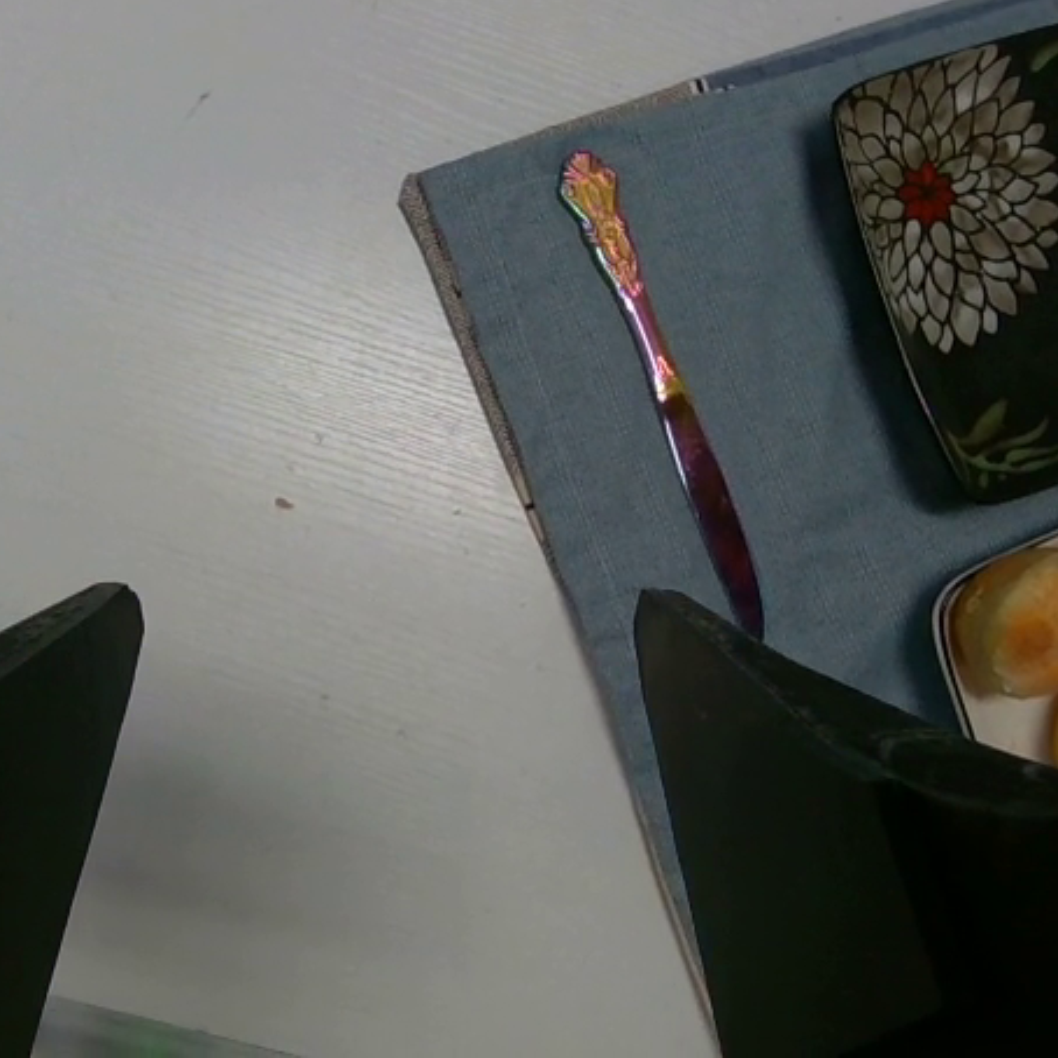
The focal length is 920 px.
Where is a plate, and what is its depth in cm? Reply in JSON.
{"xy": [1010, 166], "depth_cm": 41.9}
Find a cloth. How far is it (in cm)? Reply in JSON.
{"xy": [861, 523], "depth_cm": 40.4}
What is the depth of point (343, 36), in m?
0.383
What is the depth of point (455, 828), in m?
0.373
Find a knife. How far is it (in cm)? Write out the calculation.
Pixel: (586, 185)
Endpoints: (575, 155), (761, 608)
Apparent size = sqrt((761 - 575)^2 + (608 - 155)^2) = 490 px
True size ≈ 21.1 cm
Distance = focal length * true size / apparent size = 920 * 21.1 / 490 = 39.6 cm
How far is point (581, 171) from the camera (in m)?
0.393
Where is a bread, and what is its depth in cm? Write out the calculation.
Pixel: (1035, 621)
Endpoints: (1035, 548), (1035, 695)
Apparent size = 695 - 548 = 147 px
True size ≈ 5.9 cm
Distance = focal length * true size / apparent size = 920 * 5.9 / 147 = 36.9 cm
